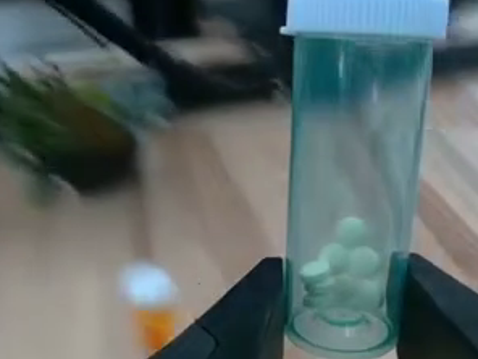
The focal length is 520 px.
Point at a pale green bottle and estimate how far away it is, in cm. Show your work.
Position in the image: (356, 172)
Edges: (290, 160), (419, 181)
Apparent size = sqrt((419 - 290)**2 + (181 - 160)**2) = 131 px
True size ~ 2.4 cm
Distance = focal length * true size / apparent size = 520 * 2.4 / 131 = 9.5 cm
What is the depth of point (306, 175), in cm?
9.4
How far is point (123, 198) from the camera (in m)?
0.47
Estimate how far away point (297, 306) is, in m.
0.10
